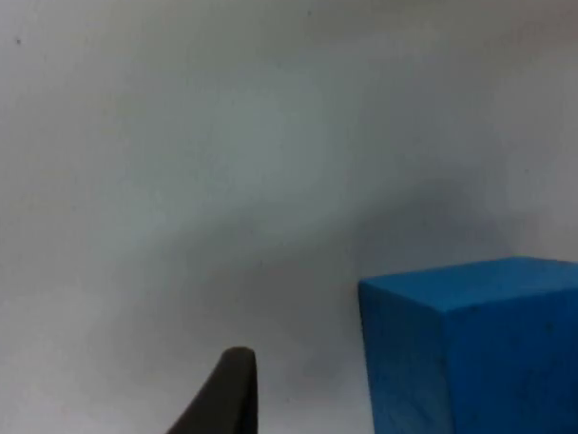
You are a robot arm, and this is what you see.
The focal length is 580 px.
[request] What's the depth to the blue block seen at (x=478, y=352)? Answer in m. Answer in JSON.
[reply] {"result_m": 0.111}
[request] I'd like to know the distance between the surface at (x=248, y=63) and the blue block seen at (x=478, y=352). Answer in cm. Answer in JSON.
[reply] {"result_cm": 9.3}
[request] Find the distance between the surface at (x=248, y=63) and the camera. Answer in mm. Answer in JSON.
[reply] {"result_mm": 156}
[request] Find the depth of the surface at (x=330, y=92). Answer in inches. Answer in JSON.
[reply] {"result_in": 6.3}
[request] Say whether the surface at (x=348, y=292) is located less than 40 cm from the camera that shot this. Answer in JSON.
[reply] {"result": true}
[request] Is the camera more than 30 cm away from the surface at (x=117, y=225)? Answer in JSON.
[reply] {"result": false}
